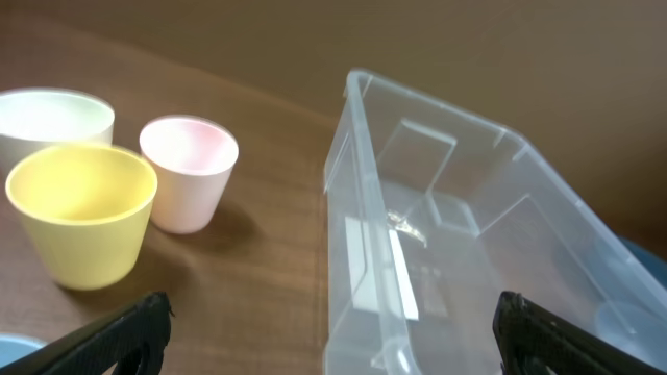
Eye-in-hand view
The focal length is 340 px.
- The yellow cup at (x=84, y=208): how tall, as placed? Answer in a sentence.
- It stands 88 mm high.
